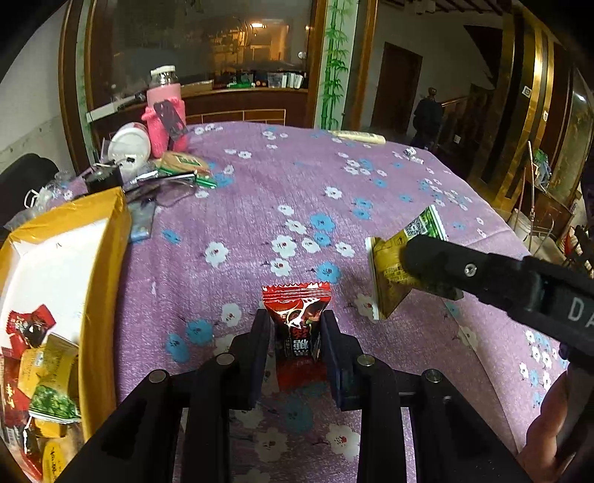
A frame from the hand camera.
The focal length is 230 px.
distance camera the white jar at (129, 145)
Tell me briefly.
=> The z-distance from the camera to the white jar at (129, 145) is 0.279 m.
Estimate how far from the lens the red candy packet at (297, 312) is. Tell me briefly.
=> In camera coordinates, the red candy packet at (297, 312) has a depth of 0.114 m.
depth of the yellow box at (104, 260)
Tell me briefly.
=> The yellow box at (104, 260) lies at roughly 0.131 m from the camera.
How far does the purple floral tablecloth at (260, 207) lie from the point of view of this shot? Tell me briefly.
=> Looking through the camera, the purple floral tablecloth at (260, 207) is about 0.250 m away.
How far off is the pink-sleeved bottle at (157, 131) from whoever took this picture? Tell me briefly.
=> The pink-sleeved bottle at (157, 131) has a depth from the camera of 0.310 m.
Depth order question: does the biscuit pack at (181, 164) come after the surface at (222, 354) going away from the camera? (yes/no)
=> Yes
